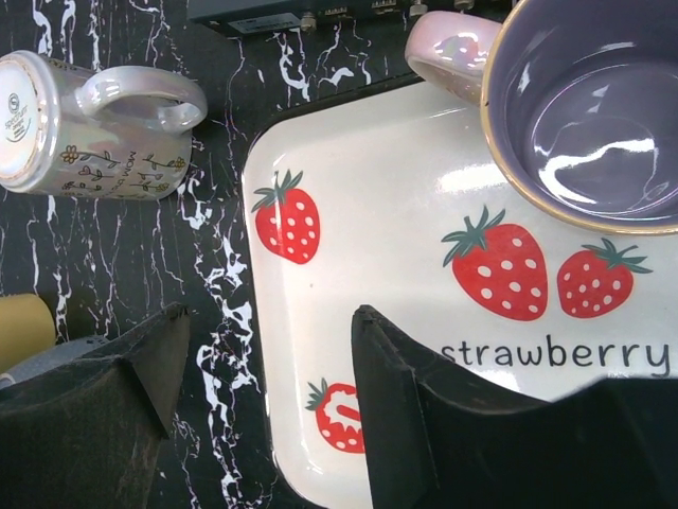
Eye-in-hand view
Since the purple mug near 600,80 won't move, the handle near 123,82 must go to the right in the image to meet it.
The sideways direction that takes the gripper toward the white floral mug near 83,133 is left.
